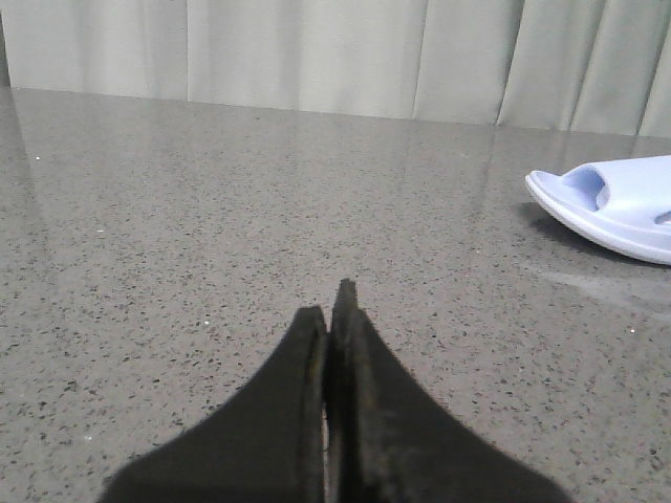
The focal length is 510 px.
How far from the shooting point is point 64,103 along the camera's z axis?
683 mm

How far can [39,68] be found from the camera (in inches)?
28.29

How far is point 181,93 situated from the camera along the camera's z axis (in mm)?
730

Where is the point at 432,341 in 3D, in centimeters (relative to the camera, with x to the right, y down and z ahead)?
(4.8, 5.7, 26.0)

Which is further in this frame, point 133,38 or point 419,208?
point 133,38

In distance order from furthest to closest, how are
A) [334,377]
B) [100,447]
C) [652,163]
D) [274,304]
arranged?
[652,163]
[274,304]
[100,447]
[334,377]

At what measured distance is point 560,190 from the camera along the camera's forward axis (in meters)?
0.40

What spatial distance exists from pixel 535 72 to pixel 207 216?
0.51 m

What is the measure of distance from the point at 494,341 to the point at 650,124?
0.61 m

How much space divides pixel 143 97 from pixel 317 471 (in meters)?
0.75

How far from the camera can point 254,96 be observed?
28.66 inches

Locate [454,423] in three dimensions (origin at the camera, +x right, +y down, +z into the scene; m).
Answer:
(0.017, 0.028, 0.074)

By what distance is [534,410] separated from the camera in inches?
8.70

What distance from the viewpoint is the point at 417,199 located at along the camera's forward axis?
44.1 centimetres

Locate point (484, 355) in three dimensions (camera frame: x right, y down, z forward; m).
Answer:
(0.073, 0.062, 0.252)

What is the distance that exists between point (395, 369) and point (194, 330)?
185 mm

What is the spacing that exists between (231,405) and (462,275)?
26.5 centimetres

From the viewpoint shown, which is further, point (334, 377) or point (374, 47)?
point (374, 47)

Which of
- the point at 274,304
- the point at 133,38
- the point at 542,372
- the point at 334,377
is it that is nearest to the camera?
the point at 334,377

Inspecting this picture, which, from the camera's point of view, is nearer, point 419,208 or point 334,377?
point 334,377

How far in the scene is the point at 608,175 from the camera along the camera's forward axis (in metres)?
0.38

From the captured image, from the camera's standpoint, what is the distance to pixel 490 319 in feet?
0.92

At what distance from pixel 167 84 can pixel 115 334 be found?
55.5 centimetres
